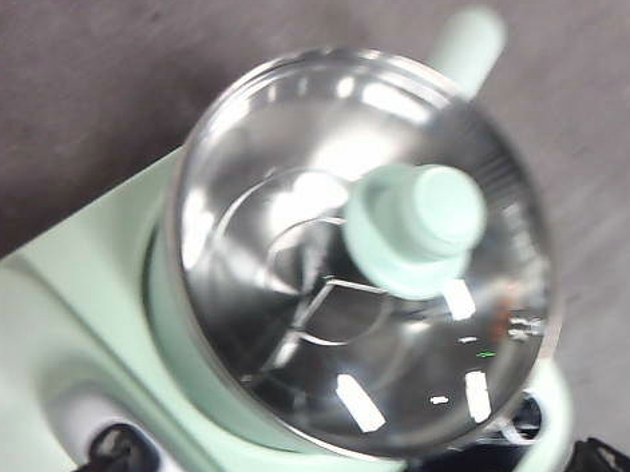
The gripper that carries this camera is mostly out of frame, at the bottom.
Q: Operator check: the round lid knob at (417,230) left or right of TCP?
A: right
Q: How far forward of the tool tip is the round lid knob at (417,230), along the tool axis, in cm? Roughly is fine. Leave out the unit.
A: 8
